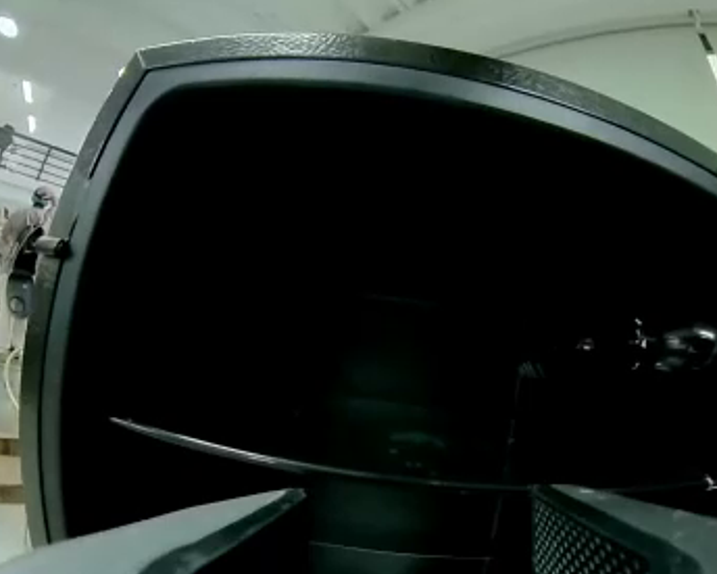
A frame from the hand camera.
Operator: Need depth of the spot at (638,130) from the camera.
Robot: 11.2 centimetres
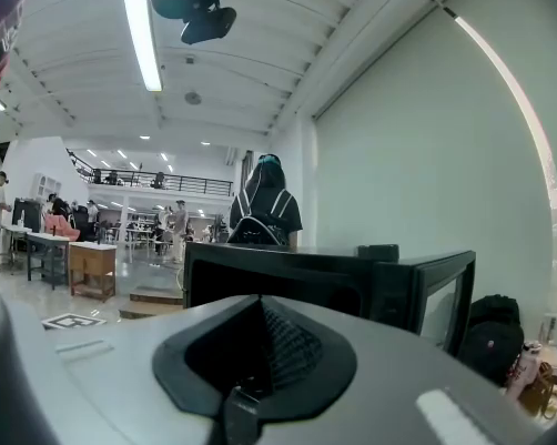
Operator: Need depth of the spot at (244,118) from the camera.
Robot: 236.1 centimetres
